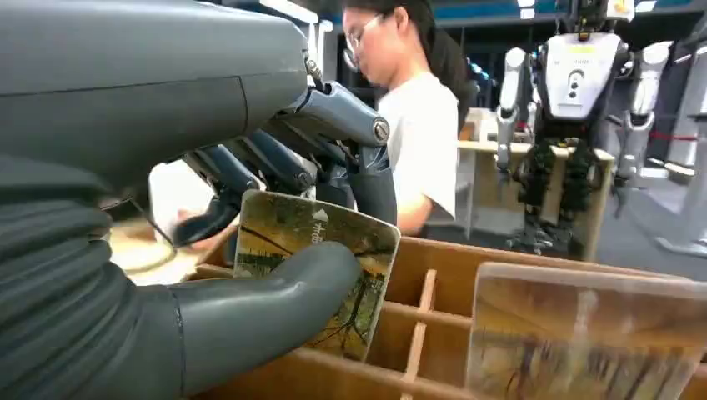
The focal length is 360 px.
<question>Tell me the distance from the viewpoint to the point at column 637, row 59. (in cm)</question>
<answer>It's roughly 162.3 cm from the lens.</answer>
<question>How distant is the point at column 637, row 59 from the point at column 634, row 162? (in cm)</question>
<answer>roughly 46.3 cm</answer>
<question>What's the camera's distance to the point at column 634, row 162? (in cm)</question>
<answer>It's 164.1 cm away.</answer>
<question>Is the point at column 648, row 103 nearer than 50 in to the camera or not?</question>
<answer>Nope</answer>
